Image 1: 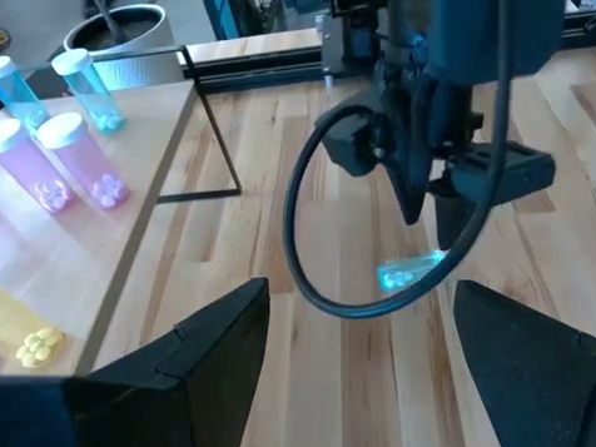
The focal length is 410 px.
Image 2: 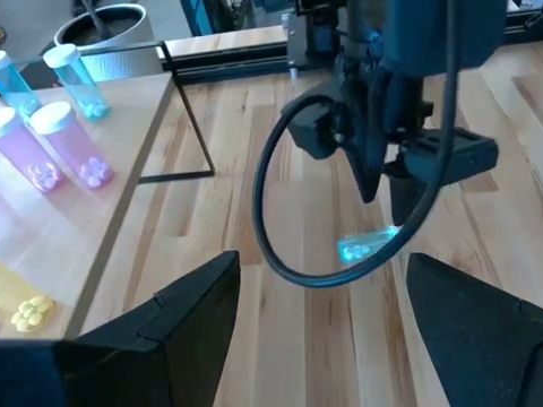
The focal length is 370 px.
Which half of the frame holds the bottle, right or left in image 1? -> left
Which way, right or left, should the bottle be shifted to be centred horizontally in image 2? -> right
